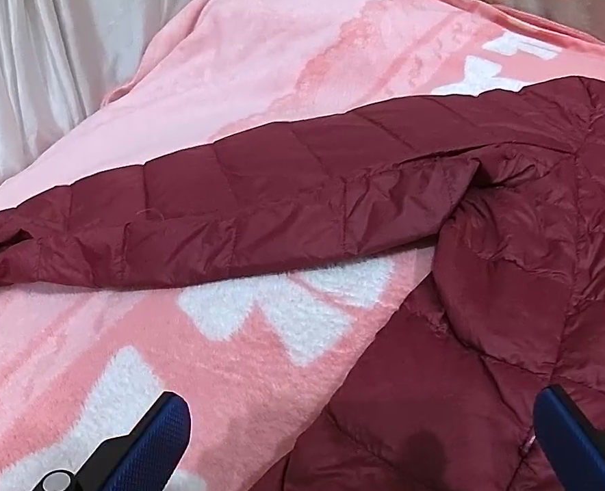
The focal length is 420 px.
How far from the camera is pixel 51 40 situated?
371 mm

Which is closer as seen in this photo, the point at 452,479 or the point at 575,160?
the point at 452,479

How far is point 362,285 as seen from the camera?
0.709 ft

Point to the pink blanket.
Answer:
[16, 344]

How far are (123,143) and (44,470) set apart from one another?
294 mm

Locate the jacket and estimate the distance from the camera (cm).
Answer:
(529, 371), 15.5 cm

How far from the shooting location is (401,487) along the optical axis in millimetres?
129

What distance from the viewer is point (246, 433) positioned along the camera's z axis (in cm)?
16.4

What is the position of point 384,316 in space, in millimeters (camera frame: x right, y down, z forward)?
(39, 35, 199)

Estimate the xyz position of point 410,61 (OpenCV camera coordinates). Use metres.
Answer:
(0.109, -0.195, 0.404)

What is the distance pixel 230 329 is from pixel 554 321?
0.516ft

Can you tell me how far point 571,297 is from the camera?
17.8cm

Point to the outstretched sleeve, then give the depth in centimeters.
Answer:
(194, 207), 25.7 centimeters

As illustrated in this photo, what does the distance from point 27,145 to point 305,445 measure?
0.453 meters

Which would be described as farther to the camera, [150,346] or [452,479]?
[150,346]

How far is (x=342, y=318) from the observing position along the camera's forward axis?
0.662 ft

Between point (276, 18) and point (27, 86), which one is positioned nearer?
point (27, 86)

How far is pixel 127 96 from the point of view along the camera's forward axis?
441 millimetres

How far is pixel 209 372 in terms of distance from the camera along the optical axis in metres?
0.188

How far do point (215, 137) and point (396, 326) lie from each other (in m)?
0.244
